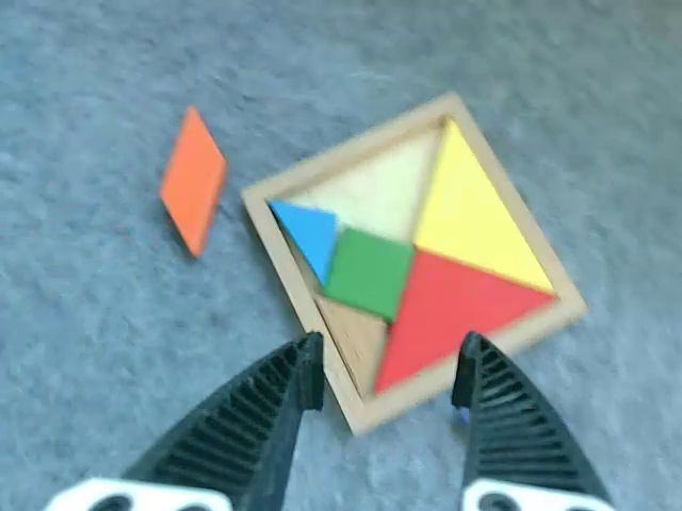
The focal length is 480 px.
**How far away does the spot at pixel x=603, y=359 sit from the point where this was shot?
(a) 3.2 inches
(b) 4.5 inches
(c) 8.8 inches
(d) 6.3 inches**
(c) 8.8 inches

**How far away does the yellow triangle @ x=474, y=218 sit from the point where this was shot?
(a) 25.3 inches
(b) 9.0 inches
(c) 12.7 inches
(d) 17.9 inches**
(b) 9.0 inches

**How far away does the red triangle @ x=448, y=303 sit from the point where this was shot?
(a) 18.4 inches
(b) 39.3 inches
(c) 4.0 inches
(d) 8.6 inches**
(d) 8.6 inches

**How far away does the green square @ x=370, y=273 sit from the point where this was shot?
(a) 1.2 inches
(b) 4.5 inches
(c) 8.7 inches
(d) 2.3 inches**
(c) 8.7 inches

